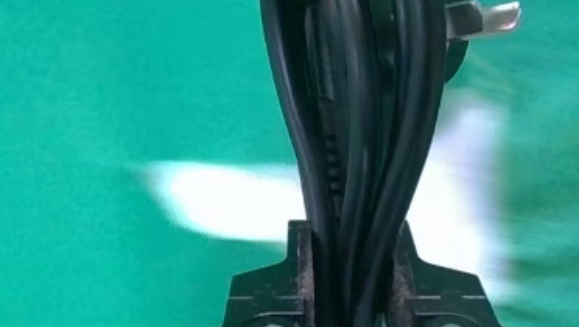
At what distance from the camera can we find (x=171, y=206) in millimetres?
227

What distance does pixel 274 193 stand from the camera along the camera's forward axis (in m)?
0.217

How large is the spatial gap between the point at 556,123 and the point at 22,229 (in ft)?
0.602

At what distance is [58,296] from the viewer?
246 millimetres

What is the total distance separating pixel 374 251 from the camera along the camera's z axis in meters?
0.141

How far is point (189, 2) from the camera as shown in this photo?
0.216 m

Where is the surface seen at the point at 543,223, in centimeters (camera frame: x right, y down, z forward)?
(7.3, 1.7, 19.2)

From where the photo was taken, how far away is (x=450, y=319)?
0.122 meters

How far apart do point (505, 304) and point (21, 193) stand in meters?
0.169

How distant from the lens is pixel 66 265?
243 millimetres

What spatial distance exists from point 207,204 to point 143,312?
4.7cm

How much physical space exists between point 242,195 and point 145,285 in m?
0.050

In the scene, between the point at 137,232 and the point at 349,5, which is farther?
the point at 137,232

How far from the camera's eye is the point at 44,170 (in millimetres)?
240

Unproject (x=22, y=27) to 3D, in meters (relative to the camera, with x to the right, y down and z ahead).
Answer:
(-0.089, -0.045, 0.235)

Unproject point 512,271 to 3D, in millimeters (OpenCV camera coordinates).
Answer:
(66, 32, 196)

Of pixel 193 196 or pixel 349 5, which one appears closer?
pixel 349 5

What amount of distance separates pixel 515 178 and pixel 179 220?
0.108 metres

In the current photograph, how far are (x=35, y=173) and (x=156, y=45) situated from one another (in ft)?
0.213

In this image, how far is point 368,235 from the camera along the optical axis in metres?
0.141
